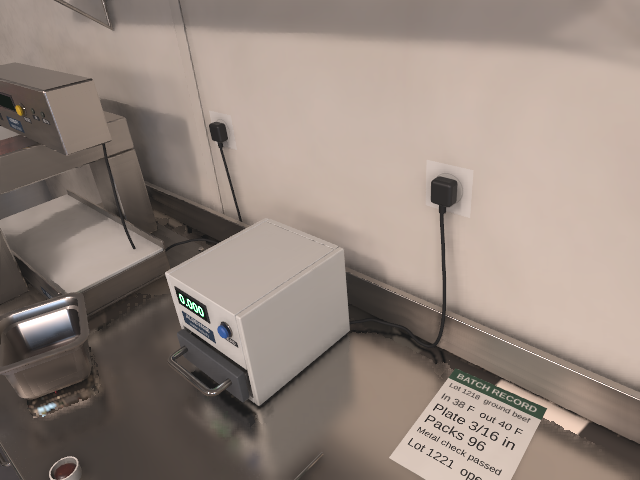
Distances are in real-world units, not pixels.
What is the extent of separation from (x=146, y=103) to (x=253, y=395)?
0.847 metres

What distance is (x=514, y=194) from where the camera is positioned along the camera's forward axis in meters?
0.695

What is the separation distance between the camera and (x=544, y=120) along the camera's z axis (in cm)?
62.3

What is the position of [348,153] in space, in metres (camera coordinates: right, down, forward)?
(0.050, -0.151, 0.879)

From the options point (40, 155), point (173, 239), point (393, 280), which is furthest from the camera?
point (173, 239)

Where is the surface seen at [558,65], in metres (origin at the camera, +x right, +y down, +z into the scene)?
(0.277, -0.202, 0.585)

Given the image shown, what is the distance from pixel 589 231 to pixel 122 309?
89.8cm

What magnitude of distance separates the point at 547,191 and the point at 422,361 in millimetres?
368

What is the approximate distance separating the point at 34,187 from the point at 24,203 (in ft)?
0.265

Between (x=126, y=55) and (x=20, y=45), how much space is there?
746mm

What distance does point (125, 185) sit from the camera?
125.6 centimetres

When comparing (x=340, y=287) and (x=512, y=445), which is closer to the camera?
(x=512, y=445)

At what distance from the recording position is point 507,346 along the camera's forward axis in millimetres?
788

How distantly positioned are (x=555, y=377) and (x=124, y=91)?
4.004 ft

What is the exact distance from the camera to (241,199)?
1.183 m

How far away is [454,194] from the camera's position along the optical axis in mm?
747

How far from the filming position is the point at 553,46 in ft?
1.902

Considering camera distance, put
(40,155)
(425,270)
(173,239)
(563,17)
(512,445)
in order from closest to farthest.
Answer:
(563,17)
(512,445)
(425,270)
(40,155)
(173,239)

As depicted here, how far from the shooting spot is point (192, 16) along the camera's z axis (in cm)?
101.2

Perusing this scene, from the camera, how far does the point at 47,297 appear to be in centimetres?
111.2

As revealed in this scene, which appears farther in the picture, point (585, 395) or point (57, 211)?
point (57, 211)

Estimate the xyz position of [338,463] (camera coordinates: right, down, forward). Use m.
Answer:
(0.026, 0.319, 0.719)
